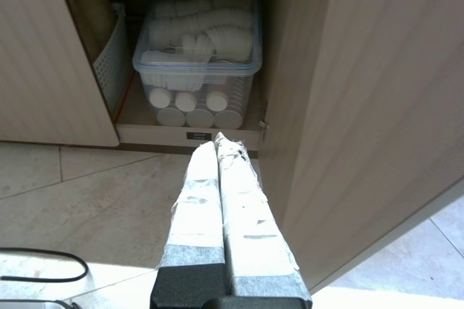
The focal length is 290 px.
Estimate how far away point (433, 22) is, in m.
0.195
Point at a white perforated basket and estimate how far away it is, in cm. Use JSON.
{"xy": [111, 66], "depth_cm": 83.5}
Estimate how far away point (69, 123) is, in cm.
81.9
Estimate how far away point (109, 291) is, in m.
0.693
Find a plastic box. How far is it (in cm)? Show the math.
Pixel: (196, 57)
Edges: (133, 64), (260, 64)
Span in the image = 260 - 133 = 127 px
Physical span ~ 30.0 cm
Depth = focal length * physical span / span in the image = 290 * 30.0 / 127 = 68.5 cm
